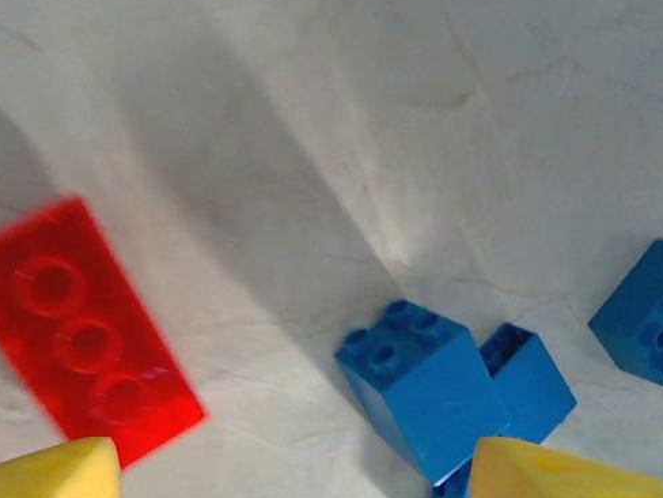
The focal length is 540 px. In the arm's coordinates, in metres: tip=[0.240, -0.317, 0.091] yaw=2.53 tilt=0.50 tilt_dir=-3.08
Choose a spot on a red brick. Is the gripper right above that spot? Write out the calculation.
Red brick: at (68, 331)
Where the gripper would land: (200, 353)
Error right in the image ≈ -0.035 m
Error up in the image ≈ 0.016 m
Image right, in the arm's axes = (cos(yaw), sin(yaw)) = (cos(2.53), sin(2.53)) = (-0.819, 0.574)
Image up, in the arm's axes = (-sin(yaw), cos(yaw)) = (-0.574, -0.819)
Move = error right * image right + error up * image up = -0.035 * (-0.819, 0.574) + 0.016 * (-0.574, -0.819) = (0.019, -0.033) m
Target = tip + move = (0.240, -0.317) + (0.019, -0.033) = (0.259, -0.350) m
Length of the move = sqrt(0.019^2 + (-0.033)^2) = 0.038 m
Lined up (within 0.02 m)? 0.038 >= 0.02, so no
